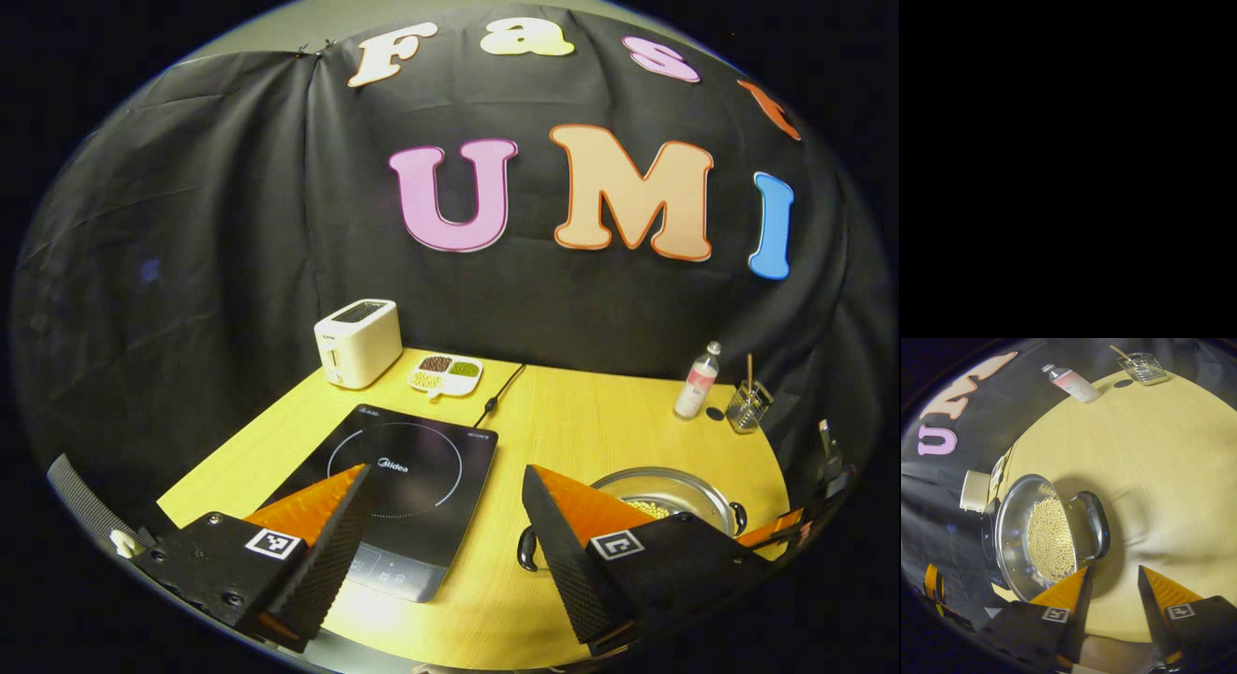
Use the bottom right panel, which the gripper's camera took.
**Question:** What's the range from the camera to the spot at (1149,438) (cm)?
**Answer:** 18.3 cm.

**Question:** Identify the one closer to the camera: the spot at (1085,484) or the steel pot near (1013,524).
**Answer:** The spot at (1085,484).

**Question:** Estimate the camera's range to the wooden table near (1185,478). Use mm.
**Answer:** 139 mm.

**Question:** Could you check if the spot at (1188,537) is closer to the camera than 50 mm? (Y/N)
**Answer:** N.

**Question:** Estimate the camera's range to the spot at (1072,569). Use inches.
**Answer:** 9.7 in.

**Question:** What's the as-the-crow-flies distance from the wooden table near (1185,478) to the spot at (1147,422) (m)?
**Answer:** 0.135 m.

